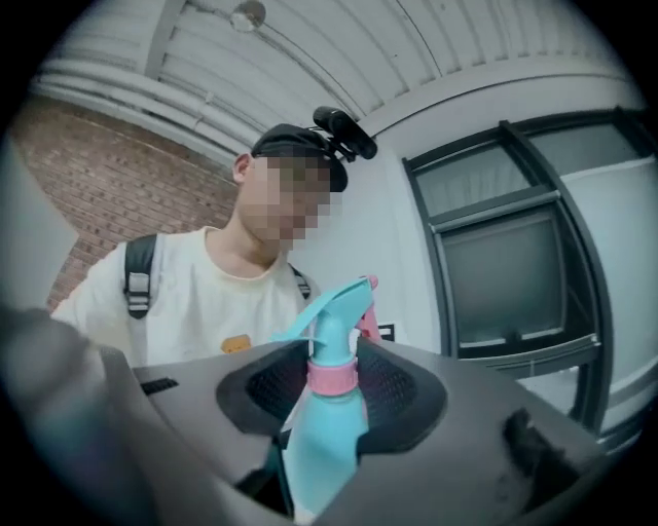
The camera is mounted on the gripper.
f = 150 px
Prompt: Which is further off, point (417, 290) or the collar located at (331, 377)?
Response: point (417, 290)

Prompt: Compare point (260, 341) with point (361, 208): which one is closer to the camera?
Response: point (260, 341)

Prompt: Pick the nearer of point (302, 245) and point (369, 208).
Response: point (369, 208)

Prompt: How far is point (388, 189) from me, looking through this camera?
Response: ~36.1 inches

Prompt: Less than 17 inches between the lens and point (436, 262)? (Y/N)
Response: N

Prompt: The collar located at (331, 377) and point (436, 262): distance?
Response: ~36.8 inches

